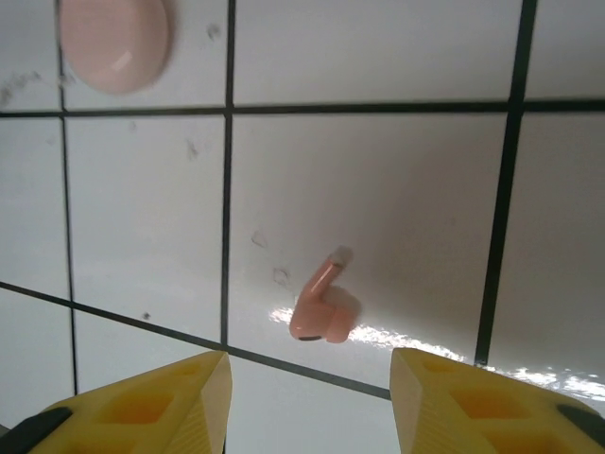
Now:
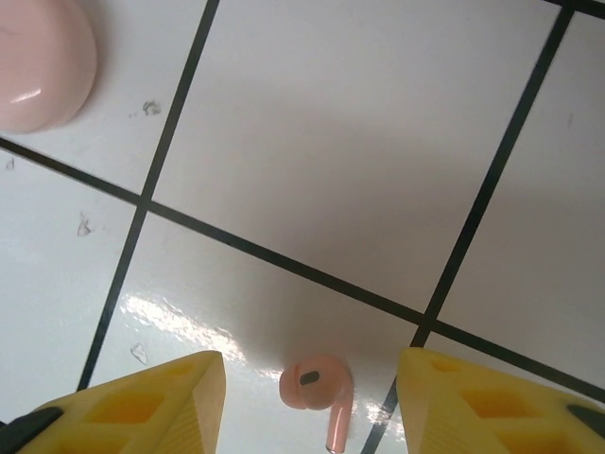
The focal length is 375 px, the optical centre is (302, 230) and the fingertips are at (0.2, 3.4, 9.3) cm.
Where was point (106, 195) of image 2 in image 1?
[200, 118]
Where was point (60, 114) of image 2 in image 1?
[150, 65]
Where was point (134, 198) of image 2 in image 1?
[221, 110]
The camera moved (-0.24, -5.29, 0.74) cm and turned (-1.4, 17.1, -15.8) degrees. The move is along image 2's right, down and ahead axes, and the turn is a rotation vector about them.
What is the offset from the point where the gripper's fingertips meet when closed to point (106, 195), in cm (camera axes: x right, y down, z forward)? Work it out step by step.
Same point in image 1: (200, 118)
Lens distortion: small
Without the rotation = (200, 118) rotated by (1.4, -17.1, 15.8) degrees = (108, 50)
Parallax in y = 50 − 195 = -145 px
Pixels from centre = 50 − 230 = -180 px
Depth = (focal length × move down − pixels from centre × move ahead) ÷ parallax = (375 × (-5.29) − (-180) × 0.74) ÷ (-145) = (-1983.75 − (-133.2)) ÷ (-145) = -1850.55 ÷ (-145) = 12.8 cm
Right of the camera = (x − centre x) × depth ÷ focal length = (106 − 302) × 12.8 ÷ 375 = -6.7 cm
Down from the camera = (y − centre y) × depth ÷ focal length = (195 − 230) × 12.8 ÷ 375 = -1.2 cm
From the fingertips = (right, down, depth) − fingertips = (-6.7, -1.2, 12.8) − (0.2, 3.4, 9.3) = (-6.9, -4.6, 3.5) cm
Between the fingers? no
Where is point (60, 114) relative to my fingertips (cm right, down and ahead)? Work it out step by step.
Same point in image 1: (150, 65)
Lens distortion: small
Without the rotation = (150, 65) rotated by (1.4, -17.1, 15.8) degrees = (62, -34)
Parallax in y = -34 − 114 = -148 px
Pixels from centre = -34 − 230 = -264 px
Depth = (focal length × move down − pixels from centre × move ahead) ÷ parallax = (375 × (-5.29) − (-264) × 0.74) ÷ (-148) = (-1983.75 − (-195.36)) ÷ (-148) = -1788.39 ÷ (-148) = 12.1 cm
Right of the camera ≈ -8.0 cm
Down from the camera ≈ -3.8 cm
From the fingertips = (right, down, depth) − fingertips = (-8.0, -3.8, 12.1) − (0.2, 3.4, 9.3) = (-8.2, -7.2, 2.8) cm
Between the fingers? no
